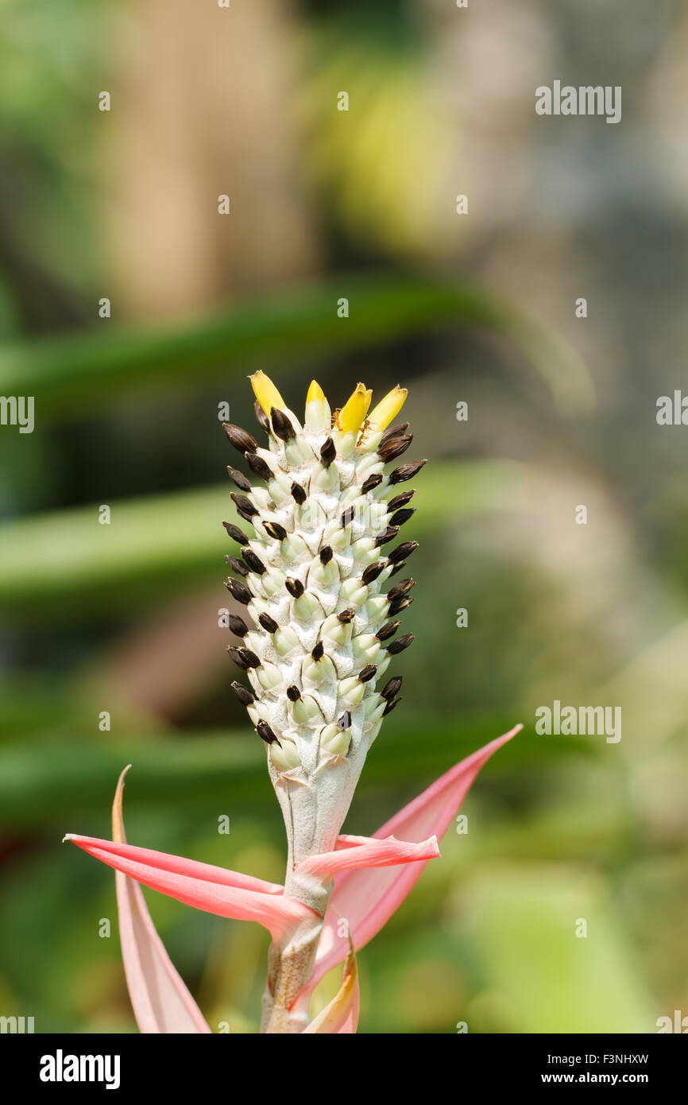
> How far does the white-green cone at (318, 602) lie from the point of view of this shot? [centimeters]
28.1cm.
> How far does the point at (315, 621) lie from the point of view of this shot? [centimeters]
28.2cm.
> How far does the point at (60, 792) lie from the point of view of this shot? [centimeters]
41.6cm.
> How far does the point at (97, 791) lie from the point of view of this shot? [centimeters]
41.6cm.
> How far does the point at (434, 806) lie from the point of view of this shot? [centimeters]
29.3cm.
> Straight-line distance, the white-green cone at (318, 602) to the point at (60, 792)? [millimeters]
174mm.
